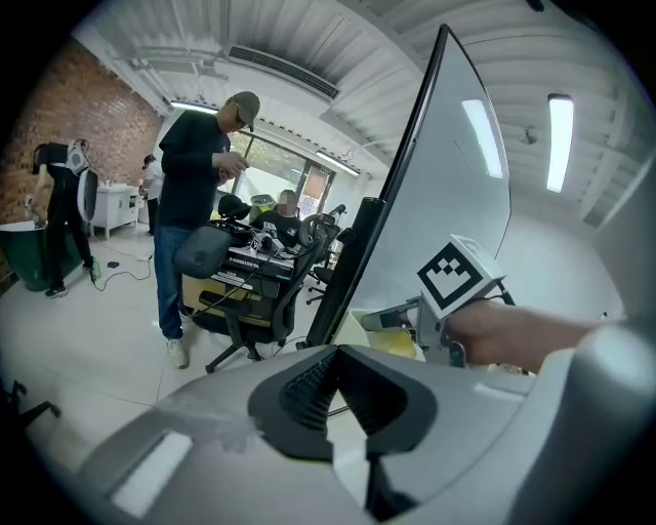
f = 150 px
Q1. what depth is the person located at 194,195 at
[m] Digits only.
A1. 0.498

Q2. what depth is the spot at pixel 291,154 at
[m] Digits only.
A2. 3.075

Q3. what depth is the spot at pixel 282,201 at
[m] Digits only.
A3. 1.398

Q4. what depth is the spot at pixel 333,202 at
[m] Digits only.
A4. 3.800

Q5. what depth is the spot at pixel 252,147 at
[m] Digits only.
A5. 2.716

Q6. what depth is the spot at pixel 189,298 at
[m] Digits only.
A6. 0.621

